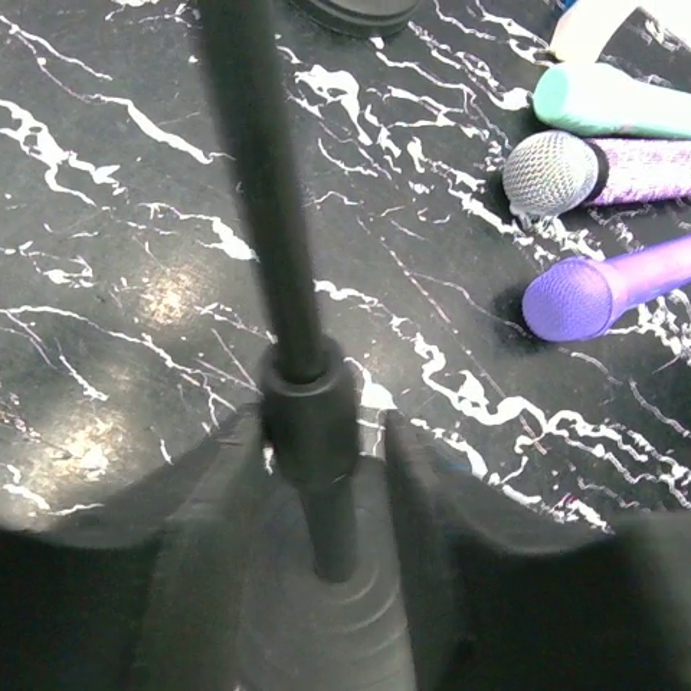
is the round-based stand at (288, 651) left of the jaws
yes

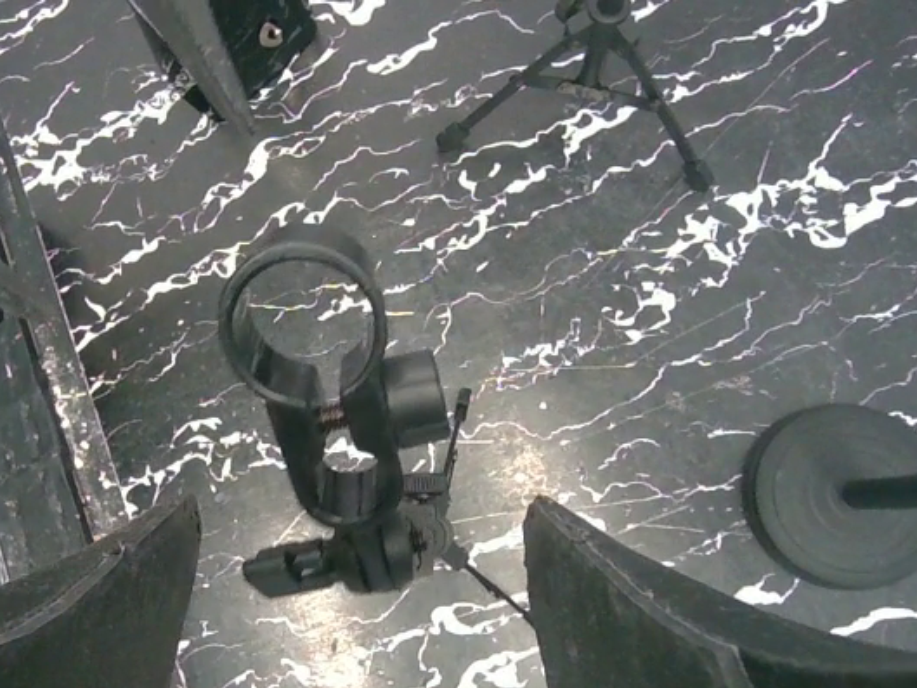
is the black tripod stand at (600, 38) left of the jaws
no

